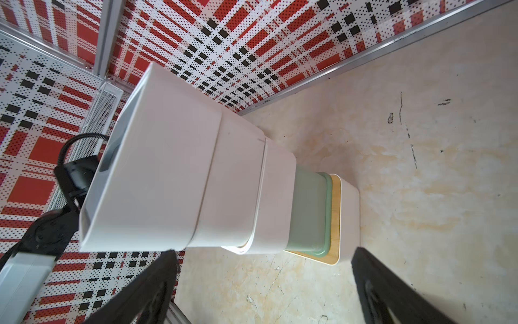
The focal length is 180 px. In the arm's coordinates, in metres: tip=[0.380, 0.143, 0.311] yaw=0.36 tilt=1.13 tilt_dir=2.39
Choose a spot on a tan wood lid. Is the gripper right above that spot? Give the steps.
Tan wood lid: at (337, 219)
Spot straight below the gripper: (390, 262)
Offset right in the image ≈ -0.036 m
Offset up in the image ≈ 0.054 m
Image right, in the arm's axes = (cos(yaw), sin(yaw)) = (cos(0.36), sin(0.36)) = (0.936, 0.352)
Image up, in the arm's axes = (-sin(yaw), cos(yaw)) = (-0.352, 0.936)
Move = offset right × image right + offset up × image up = -0.036 × (0.936, 0.352) + 0.054 × (-0.352, 0.936) = (-0.053, 0.038) m
New position = tip + move = (0.380, 0.143) + (-0.053, 0.038) = (0.327, 0.181) m
Distance to move = √((-0.053)² + 0.038²) = 0.065 m
Lined up (within 0.02 m)? 0.065 ≥ 0.02, so no
